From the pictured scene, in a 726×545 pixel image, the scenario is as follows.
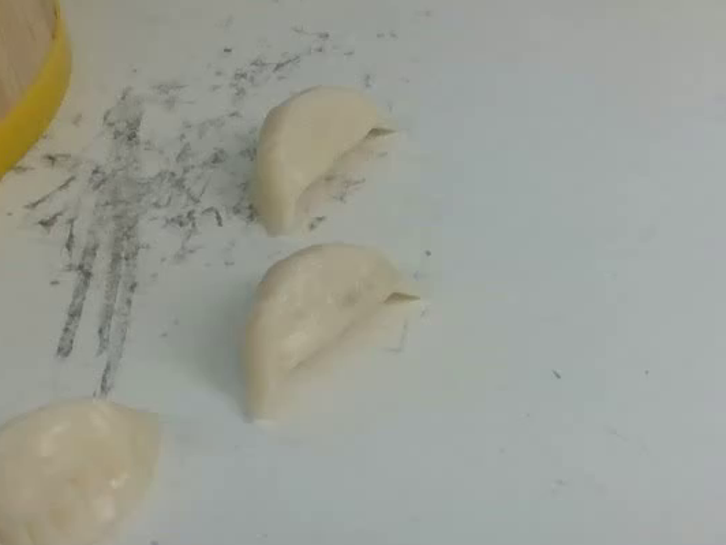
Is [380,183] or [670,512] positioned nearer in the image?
[670,512]

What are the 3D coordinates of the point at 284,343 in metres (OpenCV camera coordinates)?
(-0.020, 0.018, 0.308)

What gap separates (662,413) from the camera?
278mm

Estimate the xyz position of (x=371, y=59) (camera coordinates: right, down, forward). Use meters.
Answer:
(0.003, -0.069, 0.409)

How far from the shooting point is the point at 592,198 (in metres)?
0.337

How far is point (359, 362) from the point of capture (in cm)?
31.2

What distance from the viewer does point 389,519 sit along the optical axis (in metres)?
0.271

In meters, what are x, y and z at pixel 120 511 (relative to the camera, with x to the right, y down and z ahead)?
(-0.056, 0.055, 0.284)

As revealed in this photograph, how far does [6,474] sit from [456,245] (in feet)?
0.431

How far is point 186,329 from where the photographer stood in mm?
331

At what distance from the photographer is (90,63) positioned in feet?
1.423

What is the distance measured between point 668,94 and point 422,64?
79 millimetres

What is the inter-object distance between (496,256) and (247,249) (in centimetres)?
7.2

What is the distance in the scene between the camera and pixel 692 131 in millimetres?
351

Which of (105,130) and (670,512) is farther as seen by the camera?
(105,130)

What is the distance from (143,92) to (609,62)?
15.1 cm

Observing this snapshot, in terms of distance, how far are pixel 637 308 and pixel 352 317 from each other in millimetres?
71

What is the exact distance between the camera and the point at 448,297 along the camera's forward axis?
32.2 cm

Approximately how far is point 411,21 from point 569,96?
7.3 centimetres

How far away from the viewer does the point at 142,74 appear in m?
0.424
